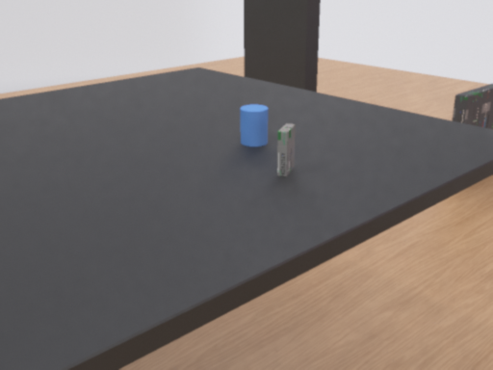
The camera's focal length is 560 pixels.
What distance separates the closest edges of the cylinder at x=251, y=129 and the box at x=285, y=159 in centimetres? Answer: About 11.1cm.
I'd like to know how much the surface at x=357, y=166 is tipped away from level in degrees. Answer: About 0°.
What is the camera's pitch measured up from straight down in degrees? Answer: About 68°.
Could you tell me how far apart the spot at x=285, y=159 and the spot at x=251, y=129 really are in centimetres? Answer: About 15.8cm.
